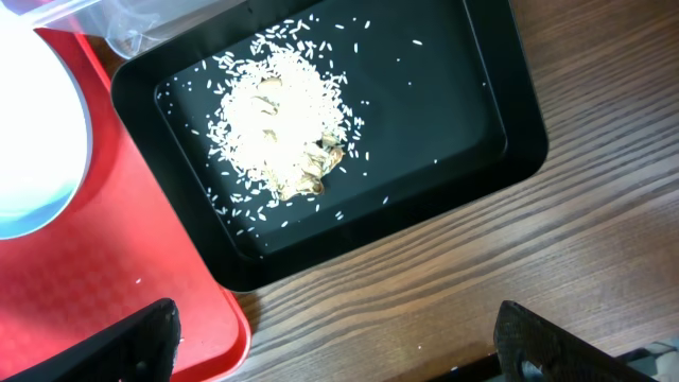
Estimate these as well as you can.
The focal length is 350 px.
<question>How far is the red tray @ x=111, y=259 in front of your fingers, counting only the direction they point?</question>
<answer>approximately 6.9 in</answer>
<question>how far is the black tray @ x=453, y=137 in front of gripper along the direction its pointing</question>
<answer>approximately 7.8 in</answer>
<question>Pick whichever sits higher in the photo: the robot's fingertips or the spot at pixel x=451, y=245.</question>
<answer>the spot at pixel x=451, y=245</answer>
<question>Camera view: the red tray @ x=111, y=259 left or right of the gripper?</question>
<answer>left</answer>
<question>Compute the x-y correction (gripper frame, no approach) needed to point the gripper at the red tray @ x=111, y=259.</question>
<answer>7.9 in to the left, 4.3 in down</answer>
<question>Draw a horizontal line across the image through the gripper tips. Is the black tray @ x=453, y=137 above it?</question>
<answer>yes</answer>
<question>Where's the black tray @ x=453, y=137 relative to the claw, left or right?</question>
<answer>right</answer>
